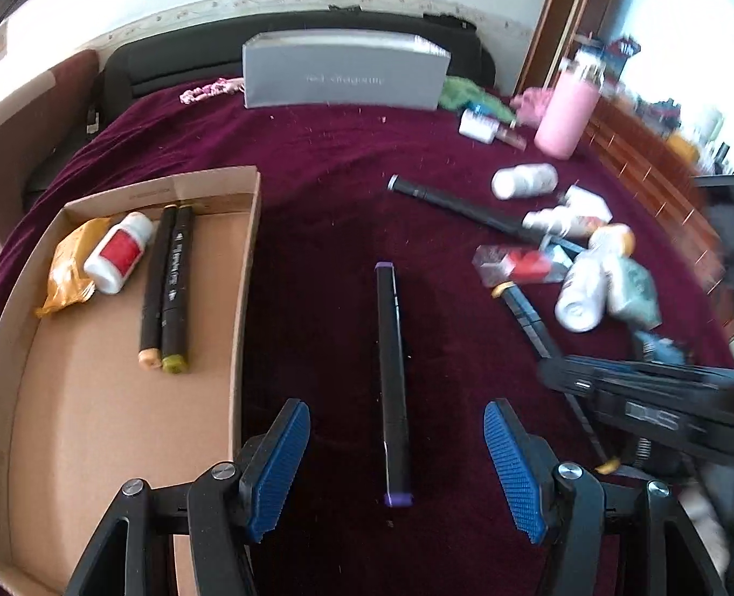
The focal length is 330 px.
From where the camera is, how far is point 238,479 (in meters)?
0.069

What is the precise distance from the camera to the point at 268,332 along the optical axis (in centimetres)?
18.2

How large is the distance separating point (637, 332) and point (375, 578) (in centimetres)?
25.0

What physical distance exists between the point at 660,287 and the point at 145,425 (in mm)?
462

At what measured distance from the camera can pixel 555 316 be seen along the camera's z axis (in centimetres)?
21.2

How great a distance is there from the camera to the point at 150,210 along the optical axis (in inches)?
8.77

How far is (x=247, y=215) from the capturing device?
24.0 cm

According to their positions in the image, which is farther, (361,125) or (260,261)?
(361,125)

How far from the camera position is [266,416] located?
0.497 feet

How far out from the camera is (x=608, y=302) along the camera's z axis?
0.207 m

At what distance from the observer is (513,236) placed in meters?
0.259

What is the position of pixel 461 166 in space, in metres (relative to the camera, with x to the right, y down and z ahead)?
(0.100, -0.145, 0.330)

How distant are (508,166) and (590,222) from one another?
0.434 ft

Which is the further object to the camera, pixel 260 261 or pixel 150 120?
pixel 150 120

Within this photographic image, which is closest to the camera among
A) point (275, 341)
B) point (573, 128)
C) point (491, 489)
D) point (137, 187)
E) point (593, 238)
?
point (491, 489)

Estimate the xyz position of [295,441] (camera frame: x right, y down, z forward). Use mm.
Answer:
(-24, 45, 97)

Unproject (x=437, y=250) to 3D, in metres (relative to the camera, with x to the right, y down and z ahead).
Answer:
(0.051, -0.036, 0.238)

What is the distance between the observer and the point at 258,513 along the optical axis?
0.062 meters

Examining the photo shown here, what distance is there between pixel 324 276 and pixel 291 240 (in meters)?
0.042

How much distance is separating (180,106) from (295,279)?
0.450 meters

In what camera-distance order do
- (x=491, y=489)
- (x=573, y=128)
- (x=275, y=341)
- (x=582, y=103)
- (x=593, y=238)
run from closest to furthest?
1. (x=491, y=489)
2. (x=275, y=341)
3. (x=593, y=238)
4. (x=582, y=103)
5. (x=573, y=128)

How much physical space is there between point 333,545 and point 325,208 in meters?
0.229
